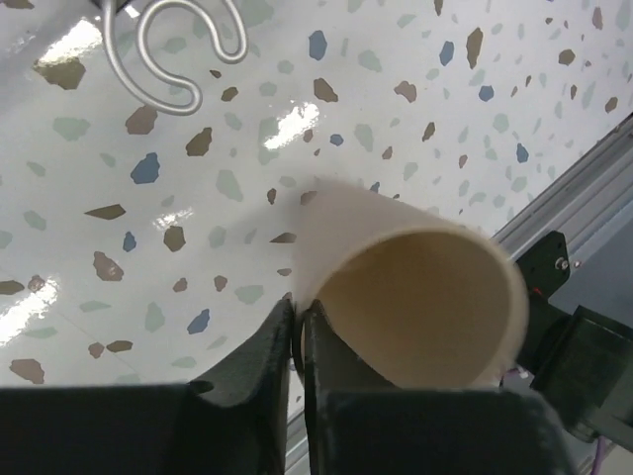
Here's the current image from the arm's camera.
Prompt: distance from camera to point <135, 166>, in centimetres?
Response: 20.3 cm

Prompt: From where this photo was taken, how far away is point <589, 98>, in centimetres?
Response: 35.5 cm

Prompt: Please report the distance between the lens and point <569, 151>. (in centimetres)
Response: 36.9 cm

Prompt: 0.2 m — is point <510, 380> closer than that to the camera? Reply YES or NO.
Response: NO

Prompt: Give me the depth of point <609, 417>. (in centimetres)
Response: 26.4 cm

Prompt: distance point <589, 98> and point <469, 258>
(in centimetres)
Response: 30.7 cm

